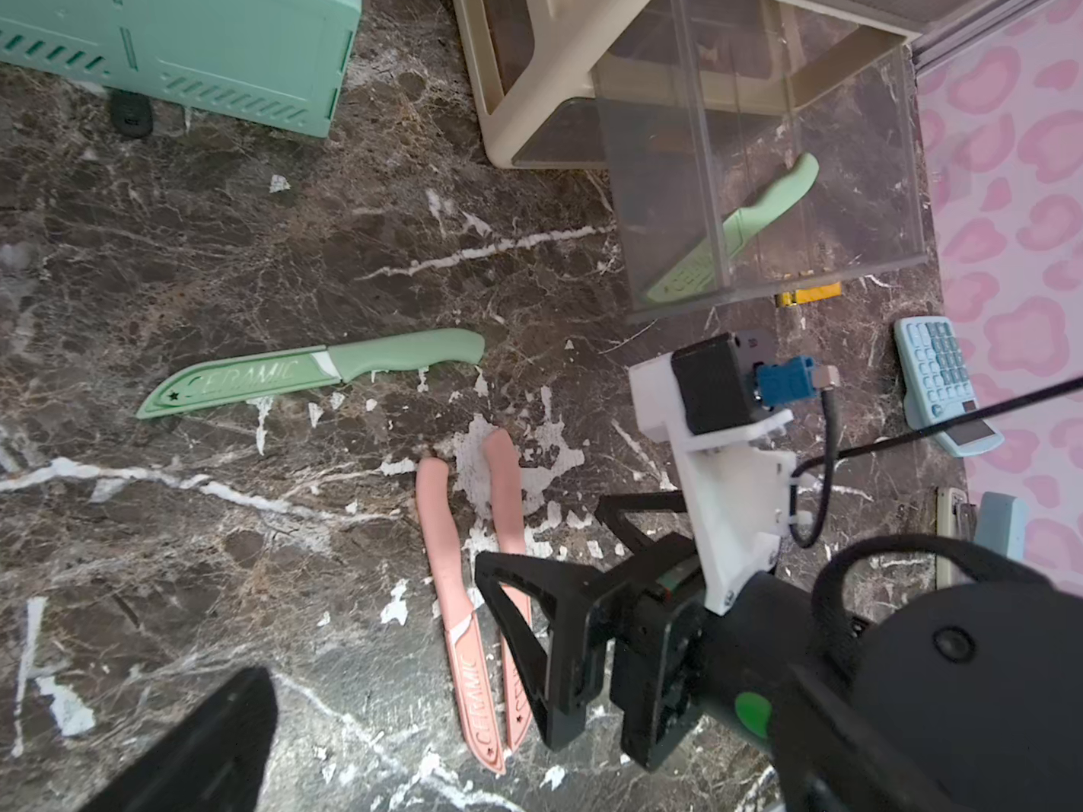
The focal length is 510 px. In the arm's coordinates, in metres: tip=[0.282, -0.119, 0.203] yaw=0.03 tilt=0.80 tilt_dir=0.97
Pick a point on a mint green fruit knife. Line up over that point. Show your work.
Mint green fruit knife: pixel (215, 383)
Going straight down, the gripper lands at: (324, 567)
Error right in the picture ≈ -0.053 m
Error up in the picture ≈ 0.083 m
Picture right, in the arm's axes = (cos(yaw), sin(yaw)) = (cos(0.03), sin(0.03)) = (1.000, 0.030)
Picture up, in the arm's axes = (-sin(yaw), cos(yaw)) = (-0.030, 1.000)
Move = error right × picture right + error up × picture up = -0.053 × (1.000, 0.030) + 0.083 × (-0.030, 1.000) = (-0.055, 0.081) m
Target = tip + move = (0.282, -0.119) + (-0.055, 0.081) = (0.227, -0.038) m
Distance to move = √((-0.055)² + 0.081²) = 0.098 m
Lined up to begin with (within 0.02 m)? 0.098 ≥ 0.02, so no
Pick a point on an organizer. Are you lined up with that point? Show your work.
Organizer: pixel (210, 31)
Going straight down, the gripper lands at: (324, 567)
Error right in the picture ≈ -0.064 m
Error up in the picture ≈ 0.208 m
Picture right, in the arm's axes = (cos(yaw), sin(yaw)) = (cos(0.03), sin(0.03)) = (1.000, 0.030)
Picture up, in the arm's axes = (-sin(yaw), cos(yaw)) = (-0.030, 1.000)
Move = error right × picture right + error up × picture up = -0.064 × (1.000, 0.030) + 0.208 × (-0.030, 1.000) = (-0.070, 0.206) m
Target = tip + move = (0.282, -0.119) + (-0.070, 0.206) = (0.212, 0.087) m
Distance to move = √((-0.070)² + 0.206²) = 0.218 m
Lined up (within 0.02 m)? 0.218 ≥ 0.02, so no
